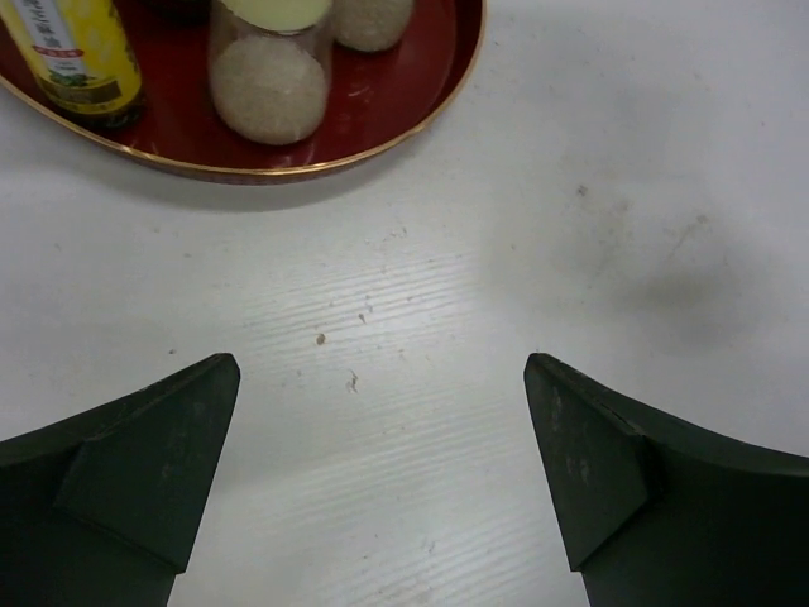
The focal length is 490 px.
In the left-right direction, the tall bottle at (73, 47) is displaced from the claw by 12 centimeters left.
The gap from the gripper tips to the plate at (388, 95) is around 21 centimeters.
The fingertips would come level with the tall bottle at (73, 47) after a forward move of 12 centimeters.
